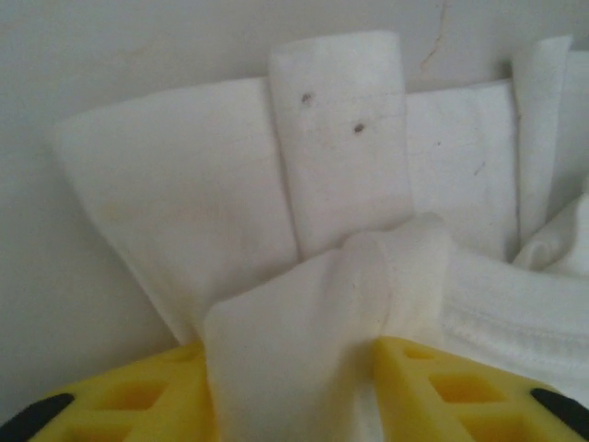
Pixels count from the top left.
Query: What's the camera depth reading for point (289,372) in cm? Digits only.
Result: 7.5
Query: Depth estimate for the t-shirt at (185,203), please. (Unit: cm) Digits only.
Result: 8.9
Query: Determine whether point (507,168) is positioned at a distance of less than 20 centimetres from the camera. (yes/no)
Result: Yes.
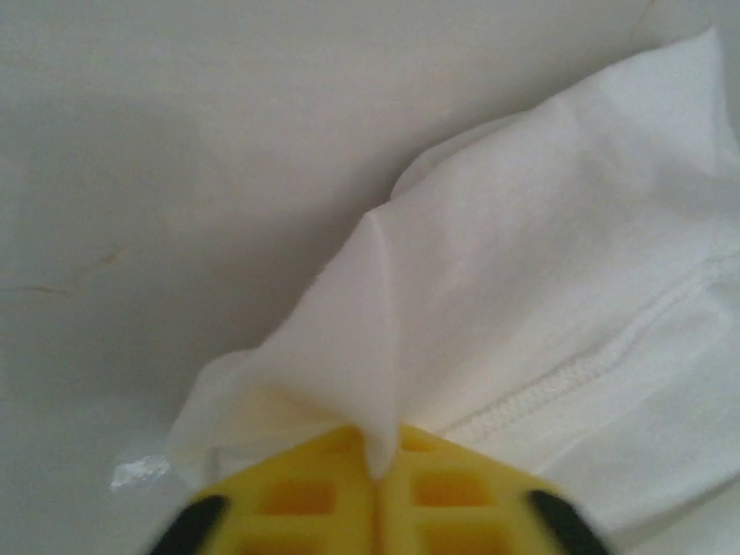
Query: What's the camera depth reading for the stitched hem at (578,371) in cm? Digits only.
Result: 15.5
Query: Depth estimate for point (331,54), please. (Unit: cm) Digits only.
Result: 10.3
Query: Determine whether point (125,357) is positioned at a distance of less than 6 centimetres from the camera. (yes/no)
Result: No.
